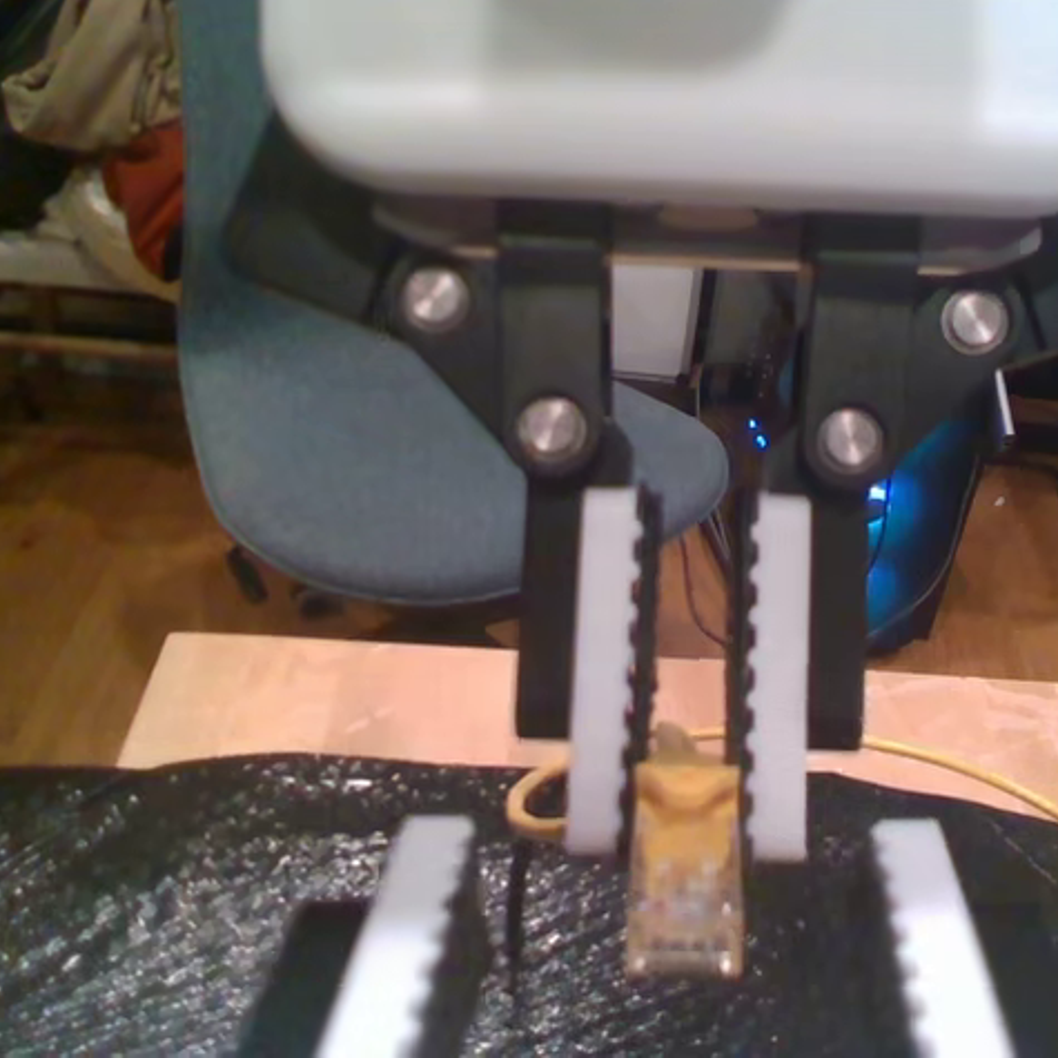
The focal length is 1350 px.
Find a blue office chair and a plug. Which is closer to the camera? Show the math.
Blue office chair: pixel (368, 457), depth ~ 133.9 cm
Plug: pixel (689, 883), depth ~ 14.3 cm
Comparison: 14.3 < 133.9
Answer: plug
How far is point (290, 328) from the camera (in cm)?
146.1
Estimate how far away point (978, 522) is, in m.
2.396
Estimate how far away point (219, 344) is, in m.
1.393
